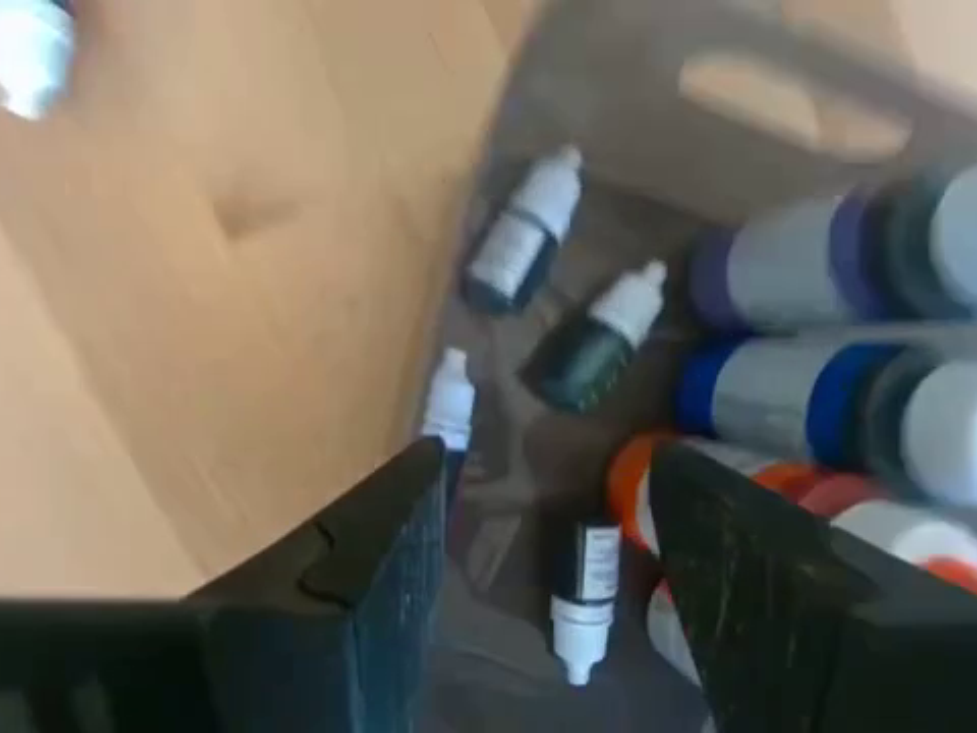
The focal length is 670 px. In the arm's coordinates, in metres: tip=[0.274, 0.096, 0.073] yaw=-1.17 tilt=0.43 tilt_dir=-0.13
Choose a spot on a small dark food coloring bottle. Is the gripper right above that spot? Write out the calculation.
Small dark food coloring bottle: pixel (585, 353)
Spot straight below the gripper: (458, 432)
Error right in the picture ≈ 0.033 m
Error up in the picture ≈ 0.022 m
Picture right, in the arm's axes = (cos(yaw), sin(yaw)) = (cos(-1.17), sin(-1.17)) = (0.390, -0.921)
Picture up, in the arm's axes = (-sin(yaw), cos(yaw)) = (0.921, 0.390)
Move = error right × picture right + error up × picture up = 0.033 × (0.390, -0.921) + 0.022 × (0.921, 0.390) = (0.033, -0.022) m
New position = tip + move = (0.274, 0.096) + (0.033, -0.022) = (0.307, 0.074) m
Distance to move = √(0.033² + (-0.022)²) = 0.040 m
Lined up (within 0.02 m)? 0.040 ≥ 0.02, so no
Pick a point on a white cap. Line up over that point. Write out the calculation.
White cap: pixel (625, 308)
Spot straight below the gripper: (458, 432)
Error right in the picture ≈ 0.045 m
Error up in the picture ≈ 0.034 m
Picture right, in the arm's axes = (cos(yaw), sin(yaw)) = (cos(-1.17), sin(-1.17)) = (0.390, -0.921)
Picture up, in the arm's axes = (-sin(yaw), cos(yaw)) = (0.921, 0.390)
Move = error right × picture right + error up × picture up = 0.045 × (0.390, -0.921) + 0.034 × (0.921, 0.390) = (0.049, -0.028) m
New position = tip + move = (0.274, 0.096) + (0.049, -0.028) = (0.323, 0.068) m
Distance to move = √(0.049² + (-0.028)²) = 0.056 m
Lined up before moving (within 0.02 m)? 0.056 ≥ 0.02, so no
